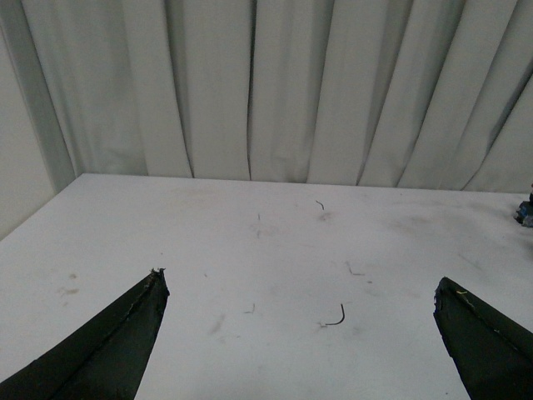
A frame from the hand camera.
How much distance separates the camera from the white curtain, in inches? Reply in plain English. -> The camera sees the white curtain at a depth of 22.8 inches.
